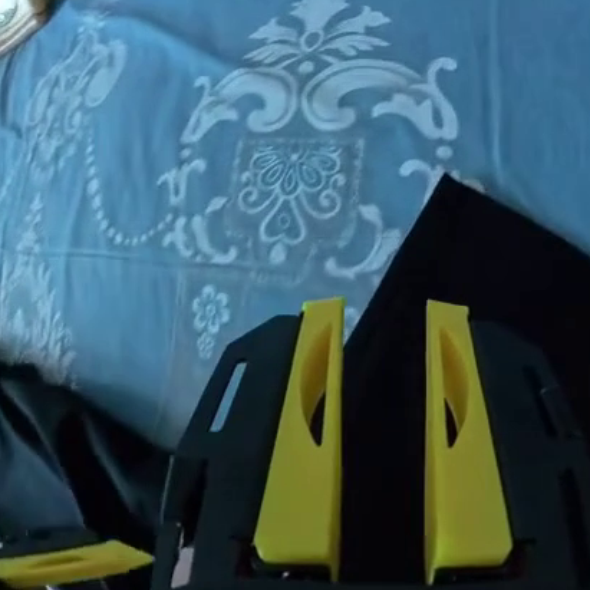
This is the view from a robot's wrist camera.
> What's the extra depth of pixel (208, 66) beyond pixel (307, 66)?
approx. 2.0in
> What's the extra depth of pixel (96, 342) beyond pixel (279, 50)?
approx. 2.4in
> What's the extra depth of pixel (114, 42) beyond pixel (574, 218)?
approx. 9.6in
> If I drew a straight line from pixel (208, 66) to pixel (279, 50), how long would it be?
approx. 3.0in
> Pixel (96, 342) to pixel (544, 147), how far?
approx. 16.1in
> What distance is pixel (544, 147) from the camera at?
approx. 8.3in
